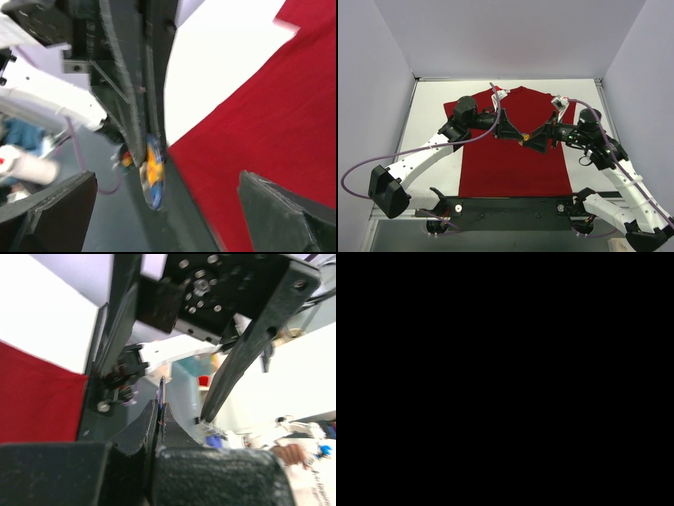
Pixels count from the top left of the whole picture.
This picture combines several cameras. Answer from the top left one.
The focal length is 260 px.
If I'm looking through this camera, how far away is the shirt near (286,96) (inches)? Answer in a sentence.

Its depth is about 18.6 inches.

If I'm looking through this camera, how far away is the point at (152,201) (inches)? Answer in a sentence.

Its depth is about 5.6 inches.

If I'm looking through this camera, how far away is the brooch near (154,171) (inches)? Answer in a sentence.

Its depth is about 5.5 inches.

